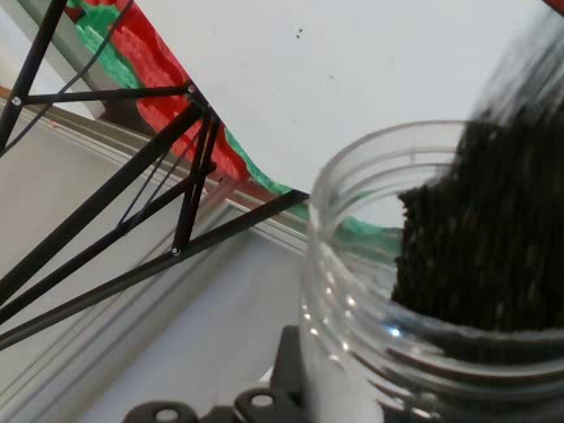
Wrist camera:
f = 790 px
[request] nearer the camera? point 258,190 or point 429,9
[reply] Point 429,9.
[request] What's the depth to point 207,225 (cm)?
[reply] 116.3 centimeters.
[request] How far is point 258,190 located from point 138,17 (cm)?
[reply] 28.4 centimeters.
